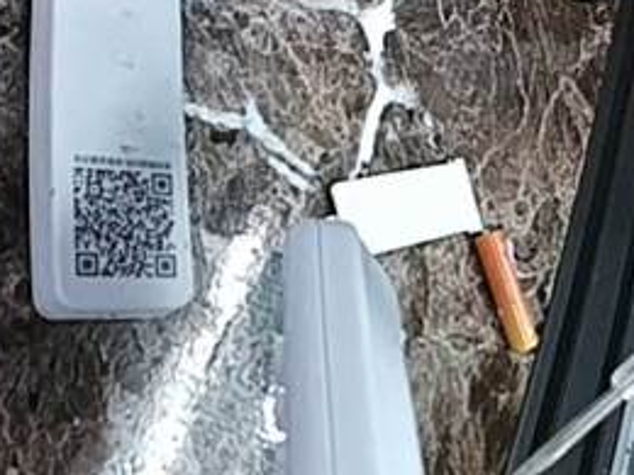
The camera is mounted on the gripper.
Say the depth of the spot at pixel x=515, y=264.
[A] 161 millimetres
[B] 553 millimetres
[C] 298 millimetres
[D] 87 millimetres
C

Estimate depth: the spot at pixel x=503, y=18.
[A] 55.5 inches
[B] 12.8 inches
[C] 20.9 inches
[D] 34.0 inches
B

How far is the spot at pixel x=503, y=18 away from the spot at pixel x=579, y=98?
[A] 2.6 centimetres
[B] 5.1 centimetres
B

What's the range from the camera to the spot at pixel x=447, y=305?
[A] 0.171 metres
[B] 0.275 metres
B

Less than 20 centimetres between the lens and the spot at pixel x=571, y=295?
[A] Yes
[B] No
B

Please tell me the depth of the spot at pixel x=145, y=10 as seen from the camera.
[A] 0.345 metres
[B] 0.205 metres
B

